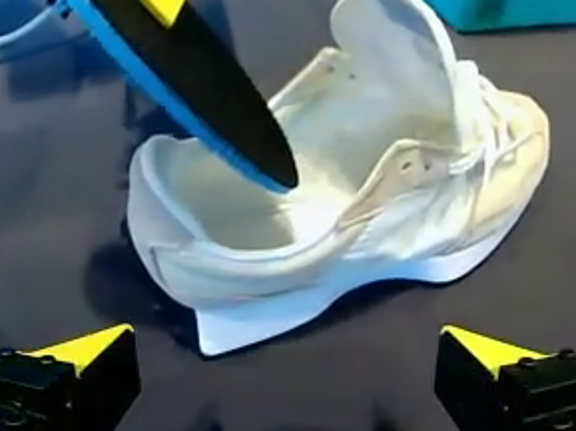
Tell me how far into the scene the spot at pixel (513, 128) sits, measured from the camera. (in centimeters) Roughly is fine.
23 centimeters.

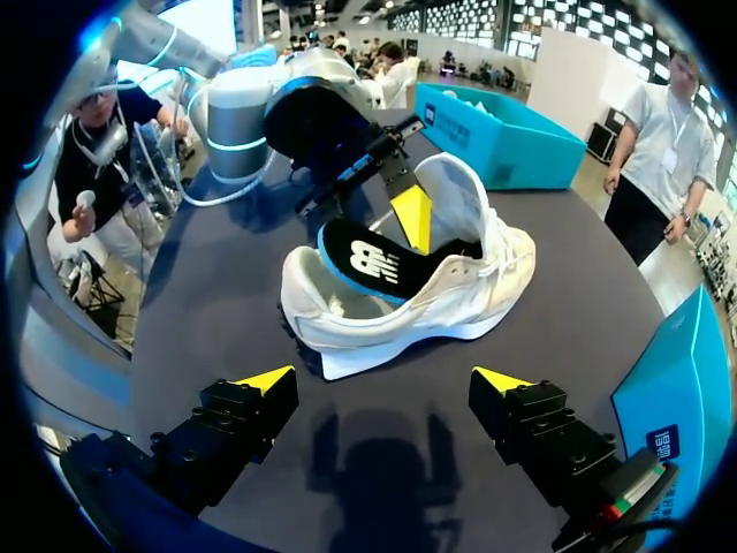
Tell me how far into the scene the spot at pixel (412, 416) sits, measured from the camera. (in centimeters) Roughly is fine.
20 centimeters.

